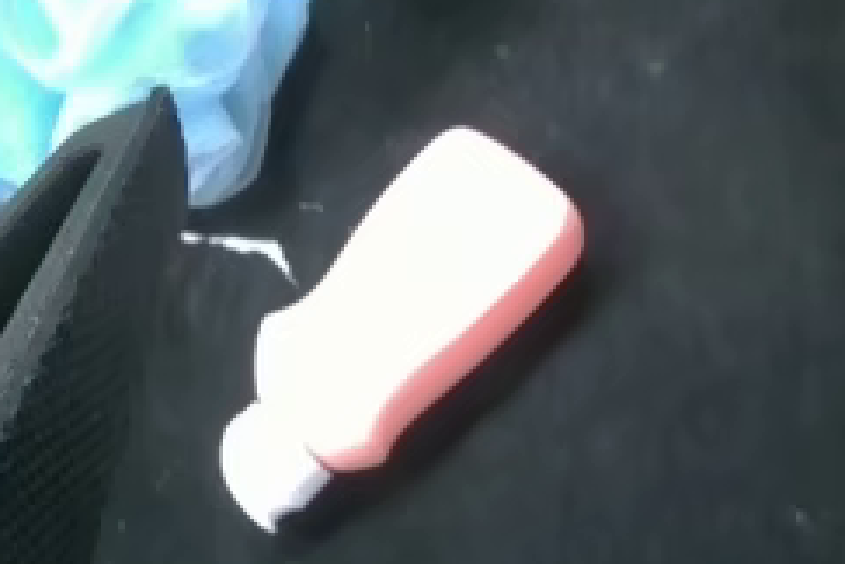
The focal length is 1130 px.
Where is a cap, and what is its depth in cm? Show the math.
Pixel: (276, 475)
Opposite edges: (226, 426), (302, 507)
Size in the image = sqrt((302 - 226)^2 + (507 - 426)^2) = 111 px
True size ≈ 3.0 cm
Distance = focal length * true size / size in the image = 1130 * 3.0 / 111 = 30.5 cm
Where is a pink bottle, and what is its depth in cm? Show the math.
Pixel: (460, 255)
Opposite edges: (226, 481), (536, 171)
Size in the image = sqrt((536 - 226)^2 + (481 - 171)^2) = 438 px
True size ≈ 11.6 cm
Distance = focal length * true size / size in the image = 1130 * 11.6 / 438 = 29.9 cm
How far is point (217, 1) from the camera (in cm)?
33.1
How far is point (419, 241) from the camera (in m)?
0.308
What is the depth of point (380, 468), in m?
0.306
